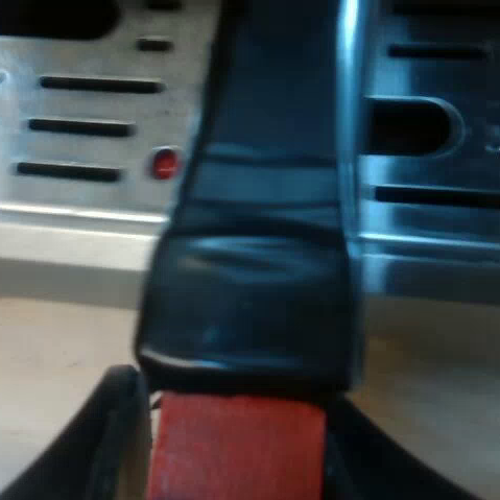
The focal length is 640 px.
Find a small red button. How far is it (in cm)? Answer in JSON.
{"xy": [164, 163], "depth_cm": 19.9}
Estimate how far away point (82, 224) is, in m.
0.196
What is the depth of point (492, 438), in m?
0.211
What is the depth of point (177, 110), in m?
0.204
